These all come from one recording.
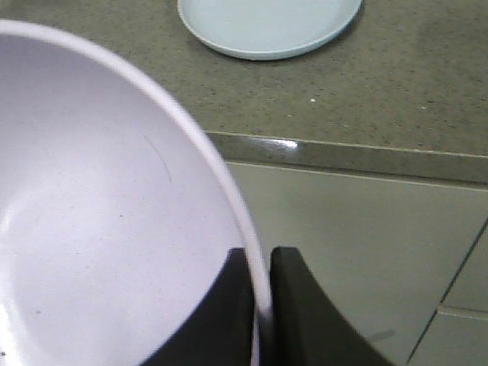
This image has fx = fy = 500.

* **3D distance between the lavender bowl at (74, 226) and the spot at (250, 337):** 0.09 m
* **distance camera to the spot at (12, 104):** 0.14 m
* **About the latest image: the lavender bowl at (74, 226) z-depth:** 0.16 m
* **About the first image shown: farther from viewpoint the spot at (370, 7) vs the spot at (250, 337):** the spot at (370, 7)
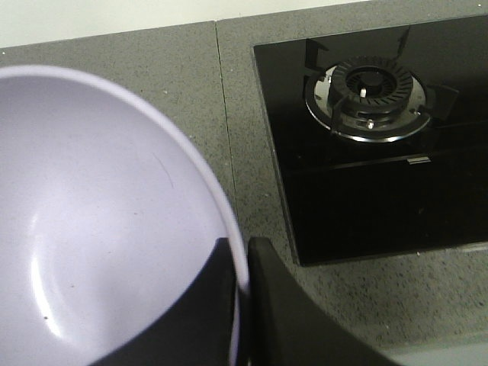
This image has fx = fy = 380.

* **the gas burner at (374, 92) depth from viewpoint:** 0.51 m
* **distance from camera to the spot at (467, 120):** 0.50 m
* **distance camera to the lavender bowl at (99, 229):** 0.15 m
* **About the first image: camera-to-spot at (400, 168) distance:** 0.50 m
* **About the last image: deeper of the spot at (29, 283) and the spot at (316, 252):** the spot at (316, 252)
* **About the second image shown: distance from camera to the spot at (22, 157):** 0.14 m
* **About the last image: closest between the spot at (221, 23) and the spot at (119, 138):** the spot at (119, 138)
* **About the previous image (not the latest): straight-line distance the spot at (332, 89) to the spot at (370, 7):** 0.15 m
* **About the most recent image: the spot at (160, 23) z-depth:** 0.70 m
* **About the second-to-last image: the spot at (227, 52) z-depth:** 0.55 m
